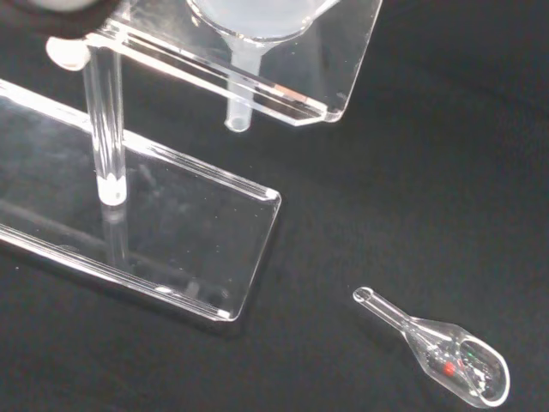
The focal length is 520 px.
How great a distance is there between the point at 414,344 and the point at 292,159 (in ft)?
0.49

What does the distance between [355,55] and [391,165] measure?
235 mm

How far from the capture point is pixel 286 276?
335 mm

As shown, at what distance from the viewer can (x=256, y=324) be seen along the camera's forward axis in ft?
1.04

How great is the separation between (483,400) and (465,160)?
184 mm

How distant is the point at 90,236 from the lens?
12.46 inches

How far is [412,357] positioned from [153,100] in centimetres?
24.6

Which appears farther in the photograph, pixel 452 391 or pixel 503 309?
pixel 503 309

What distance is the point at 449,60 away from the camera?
471 mm

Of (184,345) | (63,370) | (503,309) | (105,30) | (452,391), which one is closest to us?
(105,30)

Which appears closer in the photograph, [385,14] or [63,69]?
[63,69]

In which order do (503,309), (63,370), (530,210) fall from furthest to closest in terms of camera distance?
(530,210), (503,309), (63,370)

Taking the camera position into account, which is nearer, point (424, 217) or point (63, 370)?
point (63, 370)

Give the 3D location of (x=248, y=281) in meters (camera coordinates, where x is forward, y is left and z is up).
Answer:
(0.327, 0.018, -0.047)

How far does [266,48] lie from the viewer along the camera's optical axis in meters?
0.17

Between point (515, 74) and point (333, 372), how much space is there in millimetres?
333

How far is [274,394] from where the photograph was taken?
299 mm

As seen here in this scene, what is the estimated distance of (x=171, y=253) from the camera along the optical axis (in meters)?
0.32

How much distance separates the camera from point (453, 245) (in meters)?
0.38

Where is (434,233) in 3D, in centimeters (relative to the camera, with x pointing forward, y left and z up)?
(37.8, -11.3, -1.9)

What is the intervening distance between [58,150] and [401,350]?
0.25 m

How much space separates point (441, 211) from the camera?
0.39m

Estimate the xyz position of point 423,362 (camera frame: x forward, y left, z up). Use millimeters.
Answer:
(326, -91, -97)
